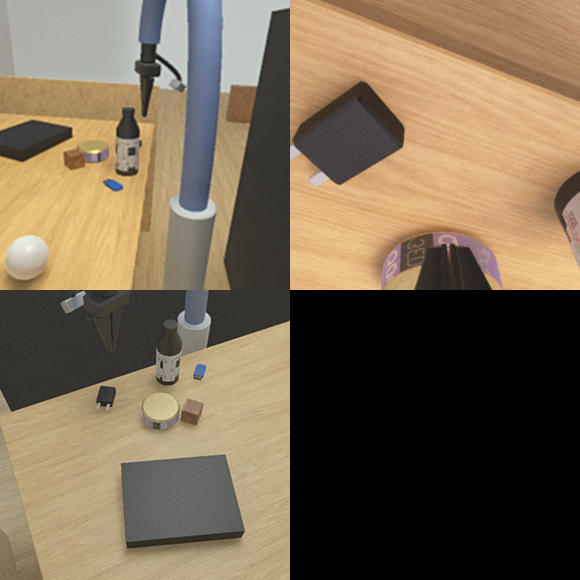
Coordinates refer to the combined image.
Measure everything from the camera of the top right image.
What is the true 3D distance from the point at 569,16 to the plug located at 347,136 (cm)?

76.4

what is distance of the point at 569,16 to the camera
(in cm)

81.5

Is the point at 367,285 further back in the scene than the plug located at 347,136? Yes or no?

yes

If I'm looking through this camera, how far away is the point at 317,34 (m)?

0.176

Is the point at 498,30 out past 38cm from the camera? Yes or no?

yes

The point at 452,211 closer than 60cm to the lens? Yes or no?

yes

